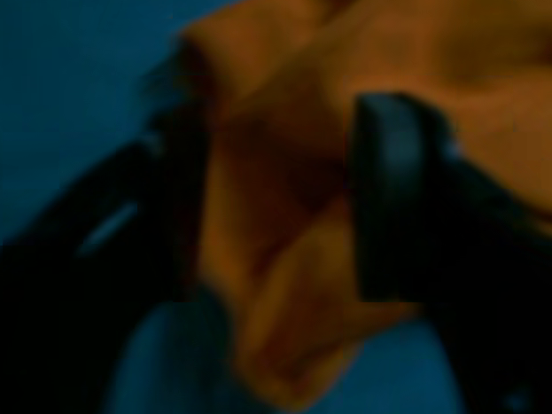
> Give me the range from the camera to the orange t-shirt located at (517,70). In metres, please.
Maybe 0.191 metres.
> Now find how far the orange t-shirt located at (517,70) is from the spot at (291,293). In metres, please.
0.129 metres or so.
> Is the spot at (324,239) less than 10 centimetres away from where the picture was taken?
no
